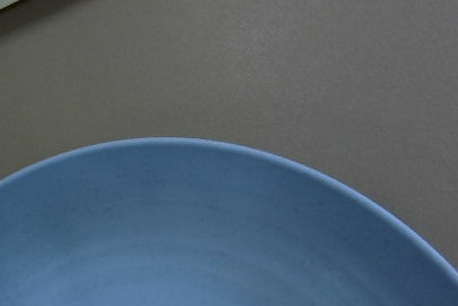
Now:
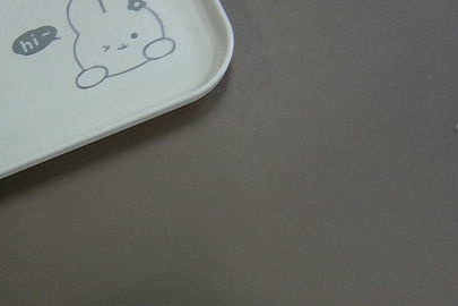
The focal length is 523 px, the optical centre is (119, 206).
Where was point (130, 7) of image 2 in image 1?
out of view
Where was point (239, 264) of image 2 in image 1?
[295, 70]
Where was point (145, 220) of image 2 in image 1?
[178, 35]
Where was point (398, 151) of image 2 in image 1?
out of view
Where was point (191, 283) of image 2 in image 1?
[236, 97]
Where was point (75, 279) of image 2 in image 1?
[95, 107]
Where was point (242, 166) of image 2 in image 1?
out of view
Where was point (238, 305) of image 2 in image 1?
[295, 115]
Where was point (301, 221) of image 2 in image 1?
[372, 15]
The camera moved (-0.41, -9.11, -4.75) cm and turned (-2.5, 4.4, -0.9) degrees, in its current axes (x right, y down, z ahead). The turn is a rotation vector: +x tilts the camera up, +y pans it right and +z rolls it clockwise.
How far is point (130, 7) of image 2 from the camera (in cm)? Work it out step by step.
In image 1: out of view, so can't triangulate
Estimated depth ≈ 30.8 cm
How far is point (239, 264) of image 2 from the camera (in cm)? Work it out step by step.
In image 1: (295, 70)
Lens distortion: small
With the camera's turn undone = (295, 70) rotated by (2.5, -4.4, 0.9) degrees = (255, 51)
Parallax in y = 51 - 264 = -213 px
Pixels from centre = 51 - 206 = -155 px
Depth = (focal length · move down - pixels from centre · move ahead) / parallax = (523 · (-9.11) - (-155) · (-4.75)) / (-213) = (-4764.53 - 736.25) / (-213) = -5500.78 / (-213) = 25.8 cm
